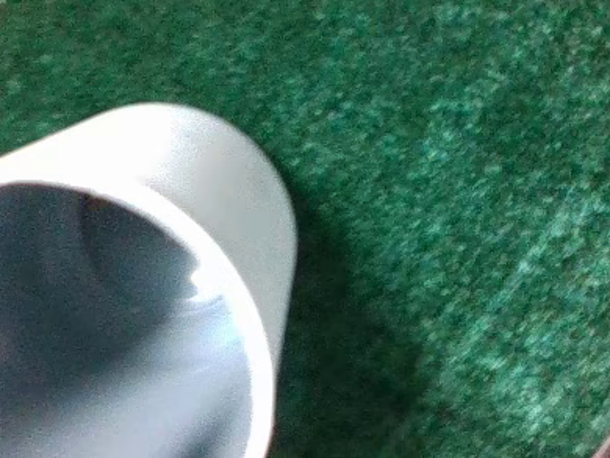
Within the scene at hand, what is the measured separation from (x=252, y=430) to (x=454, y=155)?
112 mm

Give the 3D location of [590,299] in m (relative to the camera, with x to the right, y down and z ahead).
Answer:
(0.073, 0.018, 0.247)

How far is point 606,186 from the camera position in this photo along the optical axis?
24.0 cm

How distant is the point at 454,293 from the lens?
9.78 inches

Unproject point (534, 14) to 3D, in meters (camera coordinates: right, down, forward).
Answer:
(0.055, -0.051, 0.230)

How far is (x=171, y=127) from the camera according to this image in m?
0.204

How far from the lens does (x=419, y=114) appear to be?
237 millimetres

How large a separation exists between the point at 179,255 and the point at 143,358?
2.8 cm

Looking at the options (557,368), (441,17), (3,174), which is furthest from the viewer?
(557,368)

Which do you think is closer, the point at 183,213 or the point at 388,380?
the point at 183,213

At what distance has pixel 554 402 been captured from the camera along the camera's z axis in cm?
25.5

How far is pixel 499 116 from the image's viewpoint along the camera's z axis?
0.236 meters

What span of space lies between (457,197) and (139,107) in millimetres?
83

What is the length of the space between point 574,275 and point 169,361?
10.5 centimetres

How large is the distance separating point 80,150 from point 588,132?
0.134 meters

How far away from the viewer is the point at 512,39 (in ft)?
0.761

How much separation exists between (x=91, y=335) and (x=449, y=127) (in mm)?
104

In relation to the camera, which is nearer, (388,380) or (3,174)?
(3,174)

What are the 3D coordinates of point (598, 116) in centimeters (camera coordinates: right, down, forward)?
(7.1, -2.8, 23.5)

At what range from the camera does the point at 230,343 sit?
242 millimetres

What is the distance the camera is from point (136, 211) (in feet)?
0.802

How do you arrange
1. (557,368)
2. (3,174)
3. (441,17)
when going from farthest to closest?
(557,368), (441,17), (3,174)

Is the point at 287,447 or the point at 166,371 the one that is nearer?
the point at 166,371
